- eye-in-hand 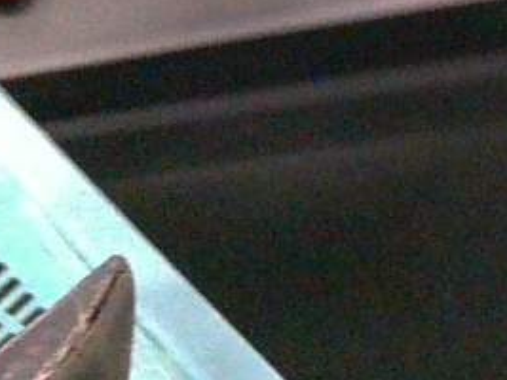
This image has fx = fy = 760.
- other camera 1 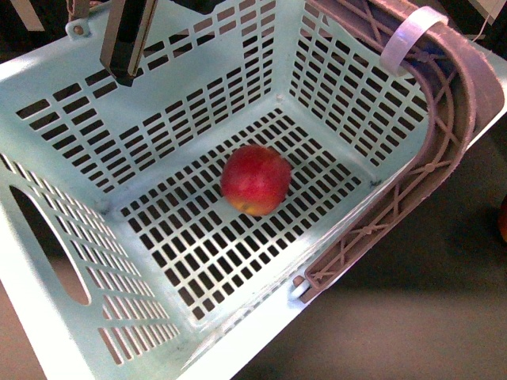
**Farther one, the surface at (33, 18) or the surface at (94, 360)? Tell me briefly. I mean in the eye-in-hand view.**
the surface at (33, 18)

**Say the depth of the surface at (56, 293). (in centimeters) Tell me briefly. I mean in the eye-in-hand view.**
I'd say 37.7 cm.

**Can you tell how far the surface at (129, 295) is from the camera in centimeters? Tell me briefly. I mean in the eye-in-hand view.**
Somewhere near 10.1 cm.

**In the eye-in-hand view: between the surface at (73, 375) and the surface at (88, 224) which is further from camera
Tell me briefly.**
It would be the surface at (88, 224).

